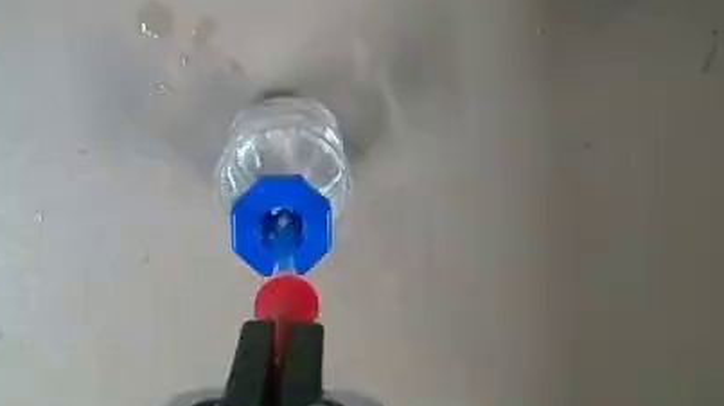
Along where the gripper points, the separation between its tips and the bottle is 111mm.
Aligning the claw with the bottle in the tool frame takes 7mm to the left and 21mm up.
